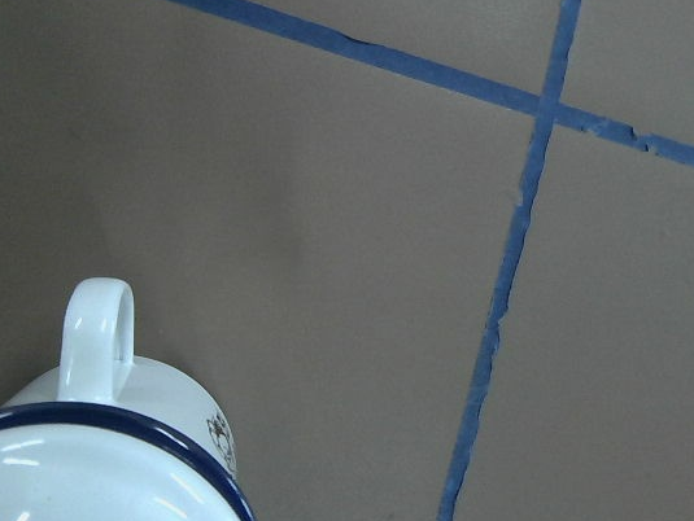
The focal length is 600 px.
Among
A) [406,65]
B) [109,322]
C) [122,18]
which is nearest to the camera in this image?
[109,322]

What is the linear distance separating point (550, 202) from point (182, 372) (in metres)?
0.186

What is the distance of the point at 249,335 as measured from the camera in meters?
0.262

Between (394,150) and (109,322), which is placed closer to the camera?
(109,322)

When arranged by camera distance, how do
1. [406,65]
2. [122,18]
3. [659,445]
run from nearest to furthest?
[122,18]
[406,65]
[659,445]

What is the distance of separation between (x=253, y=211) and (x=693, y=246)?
0.726ft

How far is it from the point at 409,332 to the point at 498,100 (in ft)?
0.375

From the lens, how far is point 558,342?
0.293 meters

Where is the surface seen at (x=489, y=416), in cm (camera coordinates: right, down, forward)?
(6.9, 7.6, 28.8)

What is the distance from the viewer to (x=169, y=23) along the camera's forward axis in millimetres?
248

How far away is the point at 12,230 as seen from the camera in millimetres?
241

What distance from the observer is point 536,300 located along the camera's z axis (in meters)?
0.289

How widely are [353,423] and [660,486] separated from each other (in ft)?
0.566

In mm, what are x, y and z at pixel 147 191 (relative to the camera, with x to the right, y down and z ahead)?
(-82, -29, 250)

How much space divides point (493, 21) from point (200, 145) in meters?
0.143

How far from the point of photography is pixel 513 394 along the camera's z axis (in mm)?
290

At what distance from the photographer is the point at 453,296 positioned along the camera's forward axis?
0.280m

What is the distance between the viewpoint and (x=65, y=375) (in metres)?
0.175

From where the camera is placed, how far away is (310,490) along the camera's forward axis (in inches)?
10.75

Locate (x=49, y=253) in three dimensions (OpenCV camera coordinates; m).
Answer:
(-0.120, -0.003, 0.244)

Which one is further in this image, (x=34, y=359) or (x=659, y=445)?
(x=659, y=445)

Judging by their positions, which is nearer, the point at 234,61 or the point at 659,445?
the point at 234,61

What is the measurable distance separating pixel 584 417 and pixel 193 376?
0.192 metres
